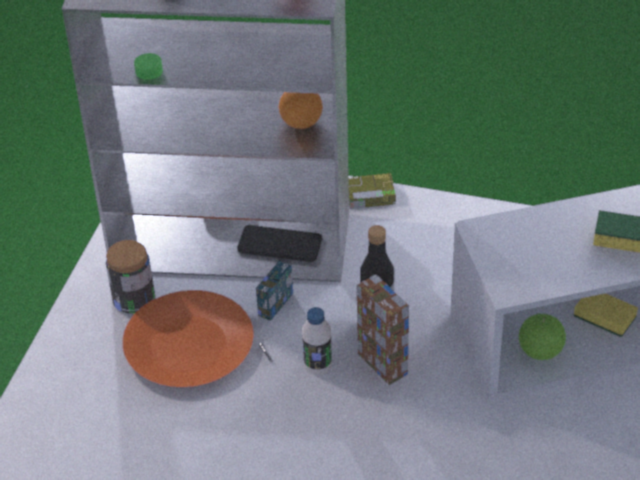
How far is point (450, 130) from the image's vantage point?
4242 millimetres

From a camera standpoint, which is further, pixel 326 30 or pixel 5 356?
pixel 5 356

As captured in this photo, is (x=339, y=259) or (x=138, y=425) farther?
(x=339, y=259)

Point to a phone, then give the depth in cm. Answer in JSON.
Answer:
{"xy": [280, 243], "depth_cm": 274.9}

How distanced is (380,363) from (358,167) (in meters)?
1.692

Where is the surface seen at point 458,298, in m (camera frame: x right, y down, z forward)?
(0.242, 0.102, 2.541)

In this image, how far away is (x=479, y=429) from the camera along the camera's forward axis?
2.430m

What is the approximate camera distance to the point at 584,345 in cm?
254.0

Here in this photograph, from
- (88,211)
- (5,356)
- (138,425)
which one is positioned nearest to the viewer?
(138,425)

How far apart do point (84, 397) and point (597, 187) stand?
1.983 meters

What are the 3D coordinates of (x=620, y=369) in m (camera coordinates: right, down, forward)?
(0.519, 0.223, 2.505)

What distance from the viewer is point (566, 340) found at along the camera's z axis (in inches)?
100.37

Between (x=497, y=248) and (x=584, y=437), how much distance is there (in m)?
0.345

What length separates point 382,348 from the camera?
2462 millimetres

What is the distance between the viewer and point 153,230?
9.180ft

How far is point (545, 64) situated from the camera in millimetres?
4458

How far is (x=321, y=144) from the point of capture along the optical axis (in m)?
2.513

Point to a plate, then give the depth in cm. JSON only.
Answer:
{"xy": [187, 338], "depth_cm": 259.3}

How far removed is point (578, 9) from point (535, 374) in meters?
2.421
